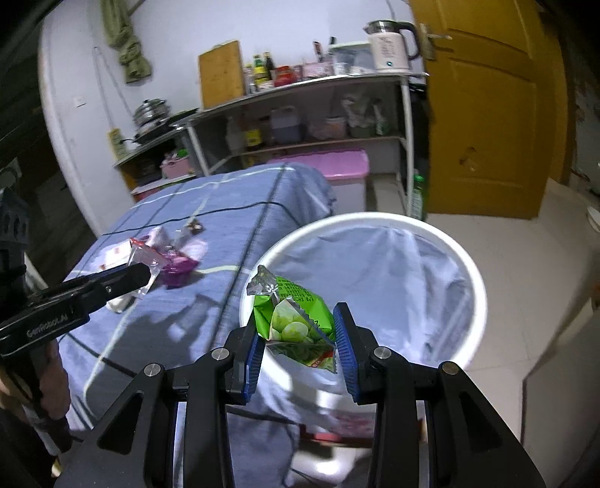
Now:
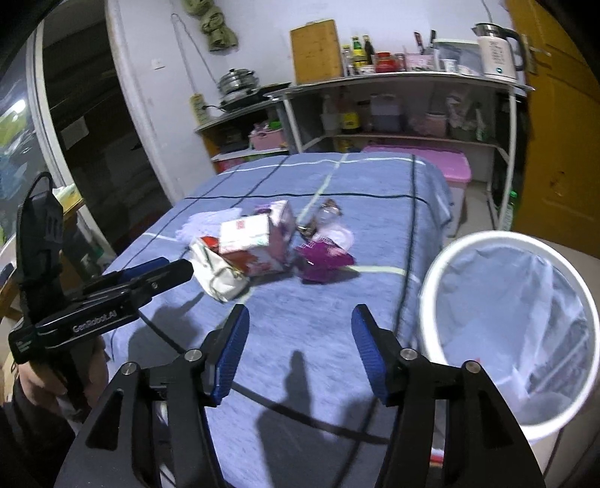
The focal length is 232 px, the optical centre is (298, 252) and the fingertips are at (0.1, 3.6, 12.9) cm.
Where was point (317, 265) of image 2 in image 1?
[167, 273]
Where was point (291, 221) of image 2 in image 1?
[164, 242]
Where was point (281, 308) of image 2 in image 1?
[152, 310]
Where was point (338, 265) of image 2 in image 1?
[182, 271]
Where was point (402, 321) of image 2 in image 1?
[228, 307]
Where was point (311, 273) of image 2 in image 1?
[168, 280]
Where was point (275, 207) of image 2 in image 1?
[153, 233]
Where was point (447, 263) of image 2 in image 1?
[278, 253]
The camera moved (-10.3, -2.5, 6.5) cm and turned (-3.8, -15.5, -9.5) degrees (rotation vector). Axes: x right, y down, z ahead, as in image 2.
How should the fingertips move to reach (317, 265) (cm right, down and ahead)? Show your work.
Same point in image 1: (167, 273)
Lens distortion: too large to triangulate
Depth ~ 21.0 cm
Right of the camera = (x - centre x) * depth / focal length = (317 - 298) * 21.0 / 232 = 1.7 cm
Down from the camera = (y - centre y) * depth / focal length = (265 - 252) * 21.0 / 232 = 1.2 cm
Offset = (right, down, depth) - fingertips = (1.7, 1.2, 21.0) - (0.1, 3.6, 12.9) = (1.6, -2.4, 8.1) cm
Would the fingertips close on that exact spot? no
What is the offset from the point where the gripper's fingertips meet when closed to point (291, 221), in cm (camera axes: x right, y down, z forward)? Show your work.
Same point in image 1: (164, 242)
Lens distortion: too large to triangulate
Depth ~ 30.8 cm
Right of the camera = (x - centre x) * depth / focal length = (291 - 298) * 30.8 / 232 = -0.9 cm
Down from the camera = (y - centre y) * depth / focal length = (221 - 252) * 30.8 / 232 = -4.1 cm
Offset = (right, down, depth) - fingertips = (-0.9, -4.1, 30.8) - (0.1, 3.6, 12.9) = (-1.0, -7.7, 17.9) cm
Would the fingertips close on that exact spot? no
